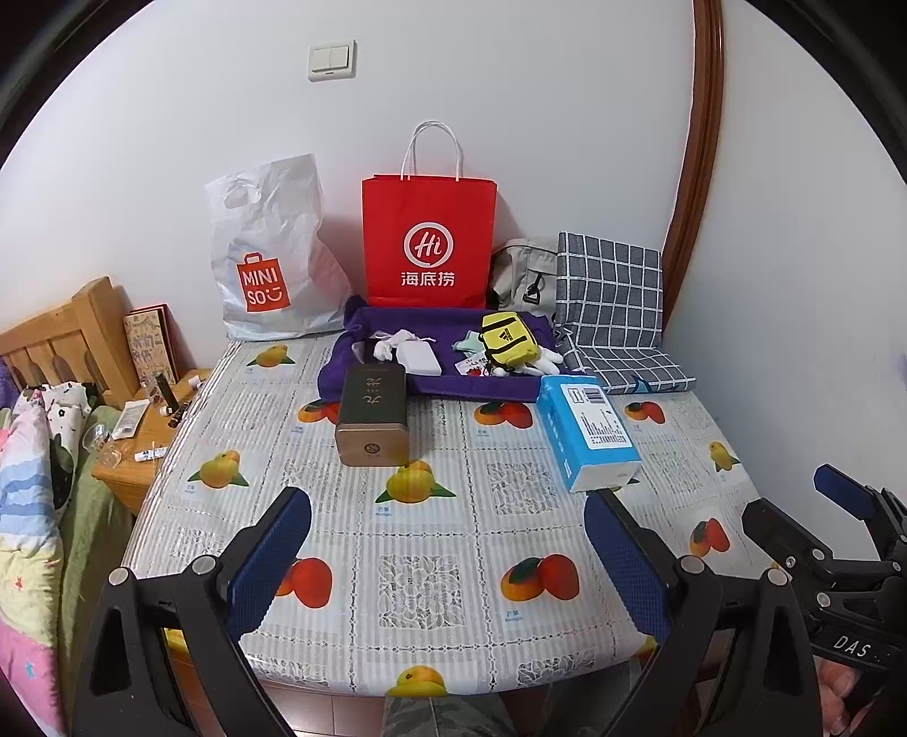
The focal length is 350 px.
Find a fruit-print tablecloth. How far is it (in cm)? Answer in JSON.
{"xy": [426, 567], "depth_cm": 31.3}
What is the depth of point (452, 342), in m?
0.61
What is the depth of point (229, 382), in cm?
49.2
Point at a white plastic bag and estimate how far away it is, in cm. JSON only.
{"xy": [272, 255], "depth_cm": 46.0}
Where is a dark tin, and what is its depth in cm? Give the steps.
Location: (372, 417)
Edge pixels: (339, 415), (407, 414)
Span in pixels = √((407 - 339)² + (415 - 414)²) = 68 px
Actual span ≈ 7.7 cm
Depth = focal length · actual span / span in pixels = 350 · 7.7 / 68 = 39.6 cm
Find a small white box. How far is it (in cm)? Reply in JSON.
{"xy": [418, 360], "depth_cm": 51.0}
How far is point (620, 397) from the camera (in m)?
0.54
